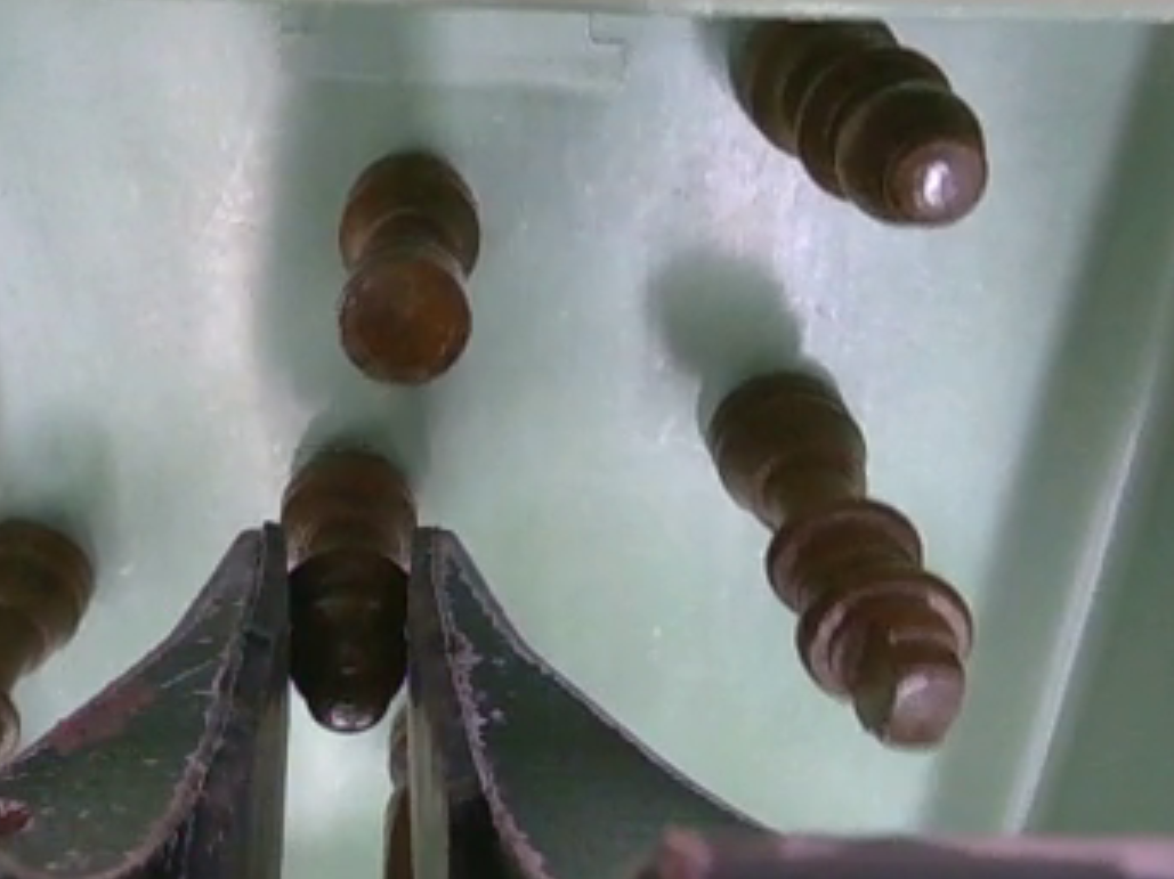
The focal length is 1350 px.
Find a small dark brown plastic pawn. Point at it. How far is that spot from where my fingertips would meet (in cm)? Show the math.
Where the fingertips would meet: pixel (356, 559), depth ≈ 14.9 cm
Small dark brown plastic pawn: pixel (888, 631), depth ≈ 12.3 cm
Ahead = object depth - fingertip depth = 12.3 - 14.9 = -2.6 cm
Right of the fingertips ≈ 5.0 cm
Down from the fingertips ≈ 0.3 cm
Straight-line distance = sqrt(ahead^2 + right^2 + down^2) = sqrt((-2.6)^2 + 5.0^2 + 0.3^2) = 5.6 cm
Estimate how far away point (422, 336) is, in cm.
13.1
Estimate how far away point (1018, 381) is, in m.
0.165
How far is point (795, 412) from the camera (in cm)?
15.9
